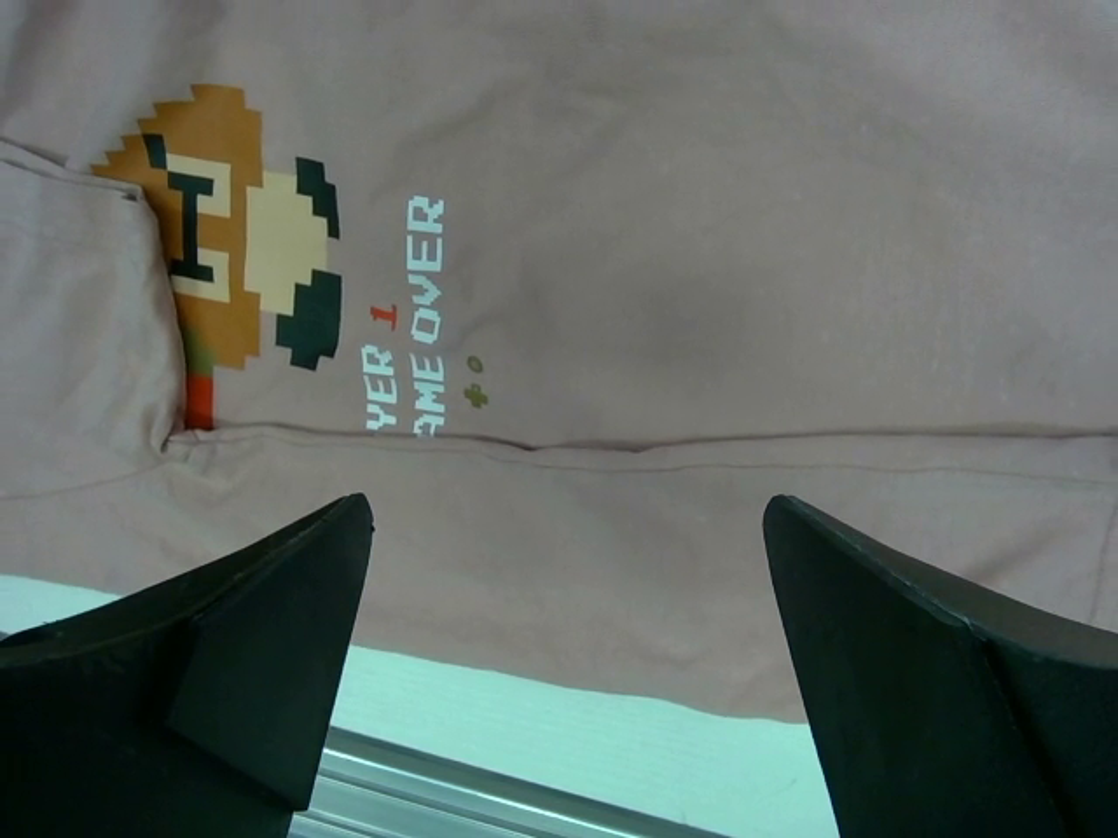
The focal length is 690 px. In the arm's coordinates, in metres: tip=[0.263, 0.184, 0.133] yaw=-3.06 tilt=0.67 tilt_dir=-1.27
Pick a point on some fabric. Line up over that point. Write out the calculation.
Fabric: pixel (669, 266)
Where the gripper would land: (623, 407)
Gap right in the picture: about 0.016 m
Gap up in the picture: about 0.054 m
Picture right, in the arm's axes = (cos(yaw), sin(yaw)) = (cos(-3.06), sin(-3.06)) = (-0.997, -0.082)
Picture up, in the arm's axes = (-sin(yaw), cos(yaw)) = (0.082, -0.997)
Move = gap right * picture right + gap up * picture up = 0.016 * (-0.997, -0.082) + 0.054 * (0.082, -0.997) = (-0.012, -0.055) m
Target = tip + move = (0.263, 0.184) + (-0.012, -0.055) = (0.251, 0.129) m
Distance to move = sqrt((-0.012)^2 + (-0.055)^2) = 0.056 m
Already lined up (within 0.02 m)? 0.056 >= 0.02, so no
